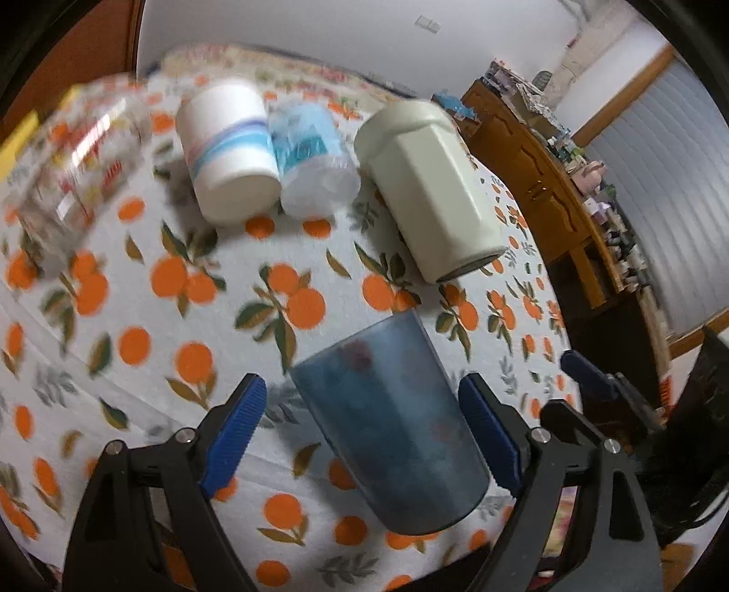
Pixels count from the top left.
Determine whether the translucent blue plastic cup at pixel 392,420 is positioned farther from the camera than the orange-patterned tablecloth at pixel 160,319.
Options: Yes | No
No
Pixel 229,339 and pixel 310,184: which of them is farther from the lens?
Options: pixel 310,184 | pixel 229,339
pixel 310,184
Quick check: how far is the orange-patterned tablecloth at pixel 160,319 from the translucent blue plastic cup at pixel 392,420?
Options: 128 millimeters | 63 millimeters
128 millimeters
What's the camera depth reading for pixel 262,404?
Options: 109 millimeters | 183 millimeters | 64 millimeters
109 millimeters
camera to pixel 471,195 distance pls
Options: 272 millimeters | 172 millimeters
172 millimeters
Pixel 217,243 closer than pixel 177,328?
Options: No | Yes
No
